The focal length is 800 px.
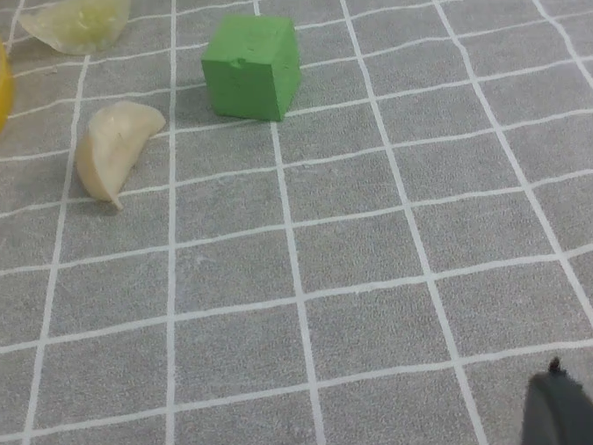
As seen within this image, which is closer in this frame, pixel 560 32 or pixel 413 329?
pixel 413 329

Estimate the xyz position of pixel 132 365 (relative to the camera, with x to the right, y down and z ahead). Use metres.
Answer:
(-0.058, 0.051, 0.281)

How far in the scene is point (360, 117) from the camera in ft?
1.23

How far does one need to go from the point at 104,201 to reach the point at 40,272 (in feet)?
0.15

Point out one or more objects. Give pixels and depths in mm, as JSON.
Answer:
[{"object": "dumpling", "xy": [112, 145], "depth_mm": 350}]

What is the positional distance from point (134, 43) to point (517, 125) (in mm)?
221

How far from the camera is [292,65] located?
15.09 inches

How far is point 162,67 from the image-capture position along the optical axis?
1.414ft

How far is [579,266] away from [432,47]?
0.16 m

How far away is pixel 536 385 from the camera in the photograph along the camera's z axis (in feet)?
0.35

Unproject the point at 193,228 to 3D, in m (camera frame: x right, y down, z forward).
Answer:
(-0.043, 0.002, 0.331)

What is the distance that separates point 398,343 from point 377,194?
0.259 ft

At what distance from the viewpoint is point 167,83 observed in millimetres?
418

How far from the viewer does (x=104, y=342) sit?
0.954 ft

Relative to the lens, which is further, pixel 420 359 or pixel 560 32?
pixel 560 32

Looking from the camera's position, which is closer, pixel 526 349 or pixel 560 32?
pixel 526 349

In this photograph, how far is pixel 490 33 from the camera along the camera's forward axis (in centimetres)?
41.3

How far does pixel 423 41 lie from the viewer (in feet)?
1.36
